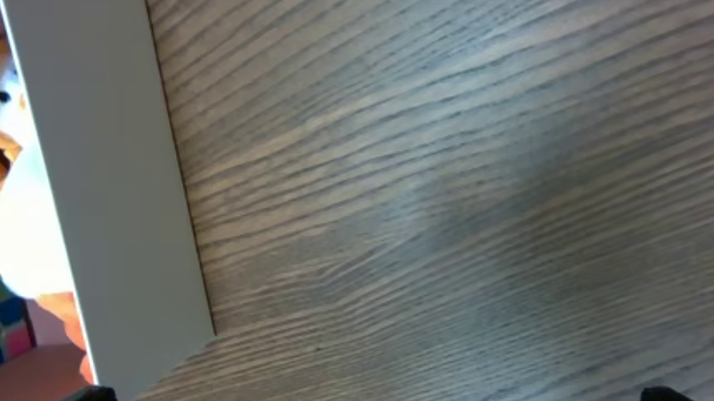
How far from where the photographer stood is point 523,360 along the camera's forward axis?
0.871ft

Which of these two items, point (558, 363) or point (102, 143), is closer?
point (102, 143)

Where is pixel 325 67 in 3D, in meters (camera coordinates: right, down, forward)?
(-0.015, -0.066, 0.270)

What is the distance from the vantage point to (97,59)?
9.60 inches

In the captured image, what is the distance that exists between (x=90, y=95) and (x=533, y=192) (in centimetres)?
20.2

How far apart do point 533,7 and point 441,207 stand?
3.91 inches

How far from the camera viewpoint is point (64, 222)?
0.21 meters

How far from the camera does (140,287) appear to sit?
25.1cm

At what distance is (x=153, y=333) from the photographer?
257 mm

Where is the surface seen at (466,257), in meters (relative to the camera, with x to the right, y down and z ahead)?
(0.054, 0.028, 0.265)

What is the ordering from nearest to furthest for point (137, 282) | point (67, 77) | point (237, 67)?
point (67, 77)
point (137, 282)
point (237, 67)

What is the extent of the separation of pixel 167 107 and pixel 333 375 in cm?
17.1

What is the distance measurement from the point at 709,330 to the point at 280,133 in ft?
0.74

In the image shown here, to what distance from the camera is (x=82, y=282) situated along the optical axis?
0.717 ft

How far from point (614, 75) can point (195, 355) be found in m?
0.27

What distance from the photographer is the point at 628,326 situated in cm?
25.0

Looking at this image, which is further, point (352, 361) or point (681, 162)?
point (352, 361)

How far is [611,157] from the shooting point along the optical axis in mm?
241

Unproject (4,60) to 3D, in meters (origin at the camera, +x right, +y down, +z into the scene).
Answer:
(-0.173, -0.069, 0.270)

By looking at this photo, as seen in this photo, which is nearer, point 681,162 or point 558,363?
point 681,162

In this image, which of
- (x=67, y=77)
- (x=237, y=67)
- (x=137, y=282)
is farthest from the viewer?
(x=237, y=67)

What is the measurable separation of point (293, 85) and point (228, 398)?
184 mm

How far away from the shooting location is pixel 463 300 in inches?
10.58
